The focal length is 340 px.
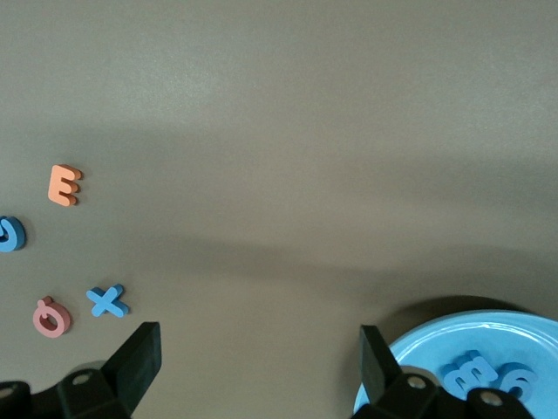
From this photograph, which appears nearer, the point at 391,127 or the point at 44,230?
the point at 391,127

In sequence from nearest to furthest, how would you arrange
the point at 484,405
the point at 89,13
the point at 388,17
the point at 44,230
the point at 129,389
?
the point at 484,405, the point at 129,389, the point at 388,17, the point at 89,13, the point at 44,230

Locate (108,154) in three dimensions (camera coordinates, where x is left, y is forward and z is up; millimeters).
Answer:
(138, 268, 47)

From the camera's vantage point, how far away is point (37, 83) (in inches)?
10.34

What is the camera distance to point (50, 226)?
0.961 ft

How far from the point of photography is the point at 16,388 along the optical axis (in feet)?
0.34

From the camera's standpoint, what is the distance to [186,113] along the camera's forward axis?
0.823ft

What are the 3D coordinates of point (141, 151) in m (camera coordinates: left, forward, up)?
(0.110, 0.263, 0.048)

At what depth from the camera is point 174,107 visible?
0.25 meters

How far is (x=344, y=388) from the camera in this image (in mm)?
289

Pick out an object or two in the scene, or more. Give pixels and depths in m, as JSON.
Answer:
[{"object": "blue plate", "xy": [435, 337], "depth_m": 0.256}]

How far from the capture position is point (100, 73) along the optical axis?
25.3 centimetres

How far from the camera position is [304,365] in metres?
0.29

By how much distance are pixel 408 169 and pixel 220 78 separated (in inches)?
5.87

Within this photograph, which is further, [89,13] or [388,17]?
[89,13]

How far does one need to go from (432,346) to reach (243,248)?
0.17 m

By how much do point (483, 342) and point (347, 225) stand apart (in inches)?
5.35

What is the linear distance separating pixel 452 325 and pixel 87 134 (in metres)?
0.32
